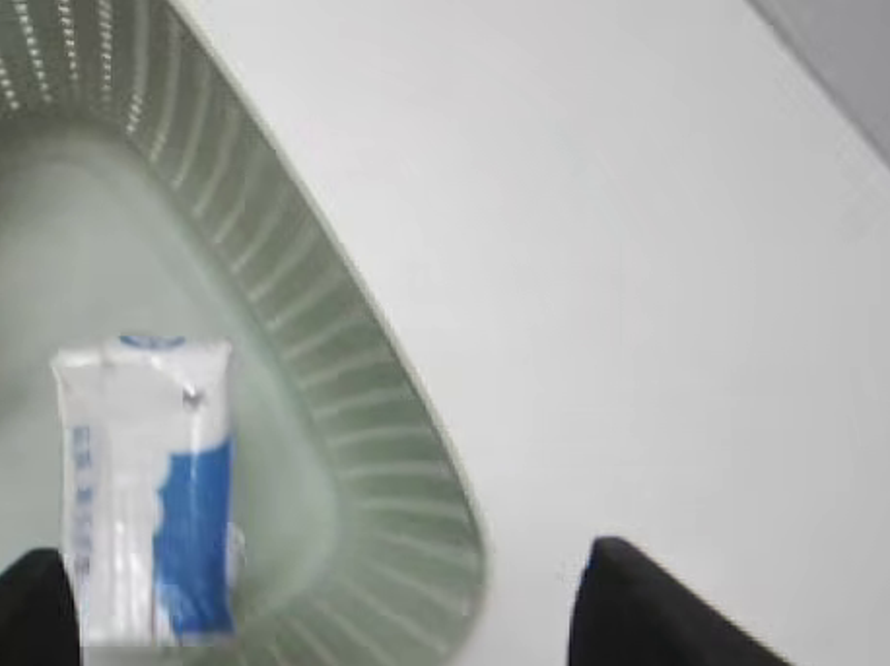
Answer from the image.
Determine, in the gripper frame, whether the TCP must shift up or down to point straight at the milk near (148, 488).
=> Down.
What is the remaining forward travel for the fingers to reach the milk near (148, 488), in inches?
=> 3.8 in.
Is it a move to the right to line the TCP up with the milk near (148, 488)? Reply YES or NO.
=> NO.
